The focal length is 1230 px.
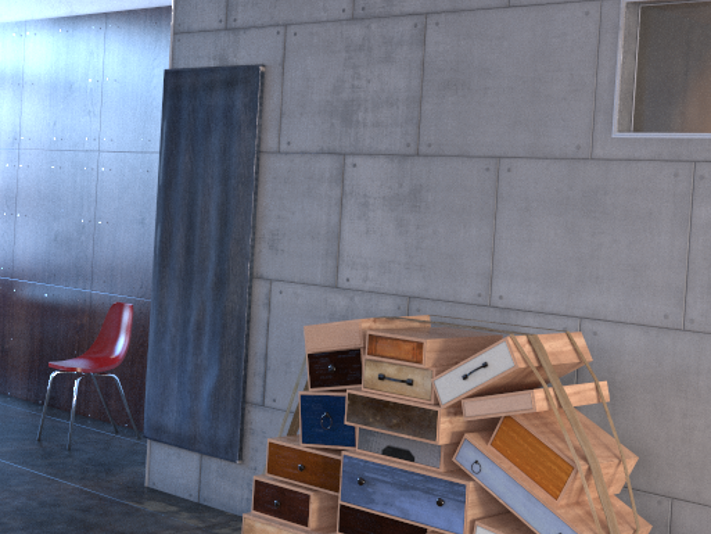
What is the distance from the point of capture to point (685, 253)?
5.02 m

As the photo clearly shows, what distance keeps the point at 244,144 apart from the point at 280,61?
51 centimetres

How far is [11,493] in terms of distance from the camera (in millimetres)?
7144

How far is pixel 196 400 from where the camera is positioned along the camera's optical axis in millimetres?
7108

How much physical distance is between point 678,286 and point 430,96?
63.9 inches

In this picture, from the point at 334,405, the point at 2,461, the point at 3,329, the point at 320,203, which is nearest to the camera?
the point at 334,405

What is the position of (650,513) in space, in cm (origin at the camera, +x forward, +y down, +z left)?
(512, 103, -124)

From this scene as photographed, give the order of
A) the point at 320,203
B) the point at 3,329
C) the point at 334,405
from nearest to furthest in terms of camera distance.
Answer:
the point at 334,405 < the point at 320,203 < the point at 3,329

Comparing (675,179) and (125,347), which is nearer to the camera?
(675,179)

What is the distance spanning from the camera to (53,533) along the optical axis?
6360 millimetres

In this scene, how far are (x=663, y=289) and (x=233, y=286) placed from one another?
2.67 meters

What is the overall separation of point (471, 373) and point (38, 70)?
6548 mm

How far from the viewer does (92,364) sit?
871 centimetres

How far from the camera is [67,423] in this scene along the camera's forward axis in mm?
9344

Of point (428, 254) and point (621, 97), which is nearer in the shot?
point (621, 97)

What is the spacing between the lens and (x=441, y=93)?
5.92 metres

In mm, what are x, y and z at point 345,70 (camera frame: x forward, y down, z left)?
(6359, -1022, 50)

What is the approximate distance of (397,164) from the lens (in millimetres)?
6112

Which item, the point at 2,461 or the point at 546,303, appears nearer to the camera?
the point at 546,303

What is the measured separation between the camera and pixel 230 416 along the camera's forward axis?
6.91m

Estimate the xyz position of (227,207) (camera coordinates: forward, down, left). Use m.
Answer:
(6.93, -0.34, 0.72)

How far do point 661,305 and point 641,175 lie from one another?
559mm

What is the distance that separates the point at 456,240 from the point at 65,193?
4952 millimetres
